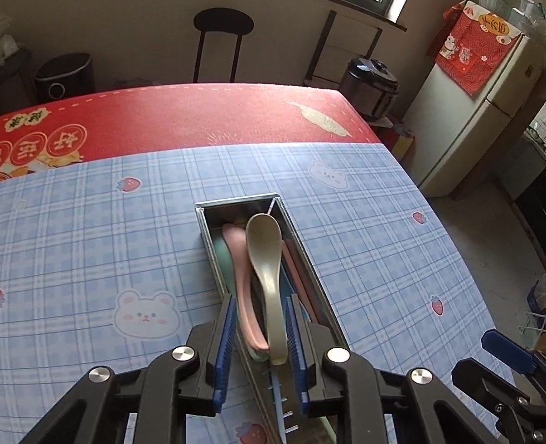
### Find the distance between the spot at (168, 182) and the camera. Answer in inches. Format: JSON
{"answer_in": 13.2}

### Give me the direct distance from the spot at (318, 377) to the spot at (188, 219). Answer in inches. Format: JSON
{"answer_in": 10.5}

### Now determine: the spot at (369, 92) or the spot at (318, 377), which is farther from the camera? Format: JSON
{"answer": "spot at (369, 92)"}

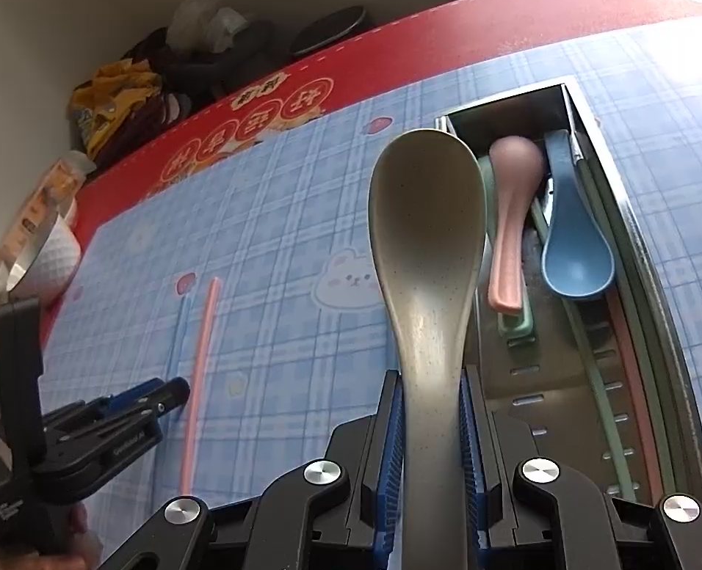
### Find the distance between the spot at (156, 78) and the camera. Answer in inches. Format: JSON
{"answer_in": 39.5}

### Give me the direct distance from the spot at (350, 72) to the spot at (245, 389). Answer in inches. Format: JSON
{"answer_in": 15.2}

### Now determine: the spot at (211, 309) or the spot at (245, 389), which is farther from the camera? Format: JSON
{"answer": "spot at (211, 309)"}

